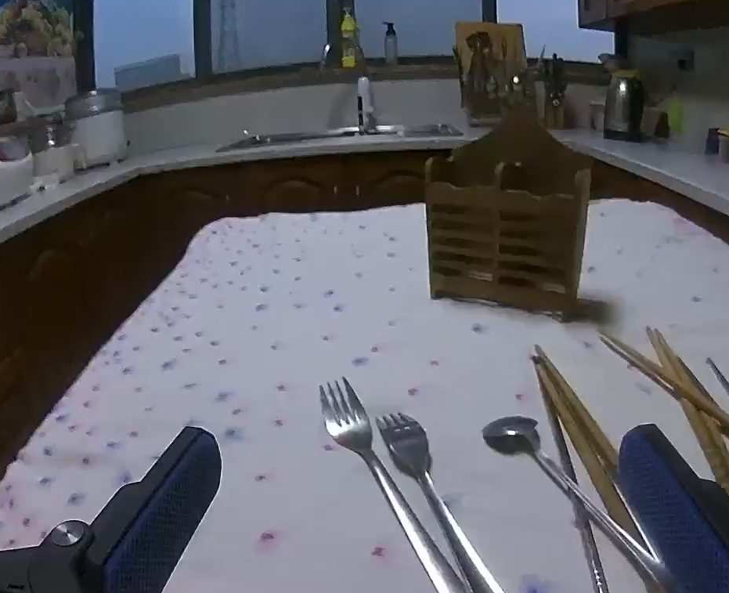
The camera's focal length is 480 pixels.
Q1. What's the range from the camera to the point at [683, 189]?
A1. 77.0 centimeters

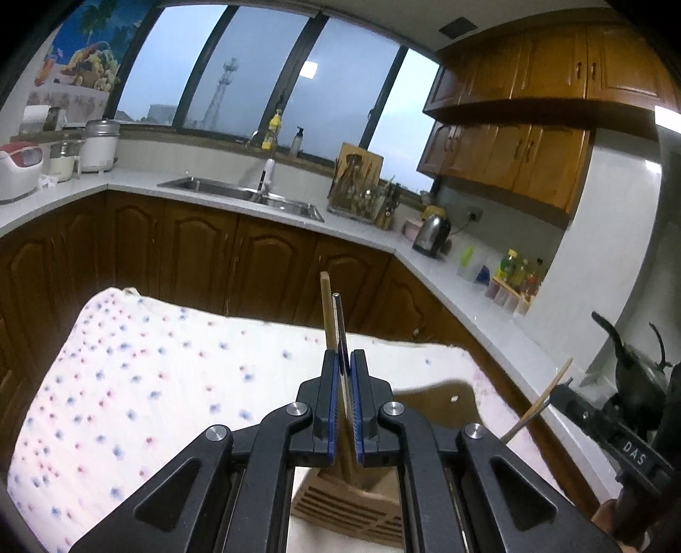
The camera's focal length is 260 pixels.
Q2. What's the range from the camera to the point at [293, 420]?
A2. 7.1 centimeters

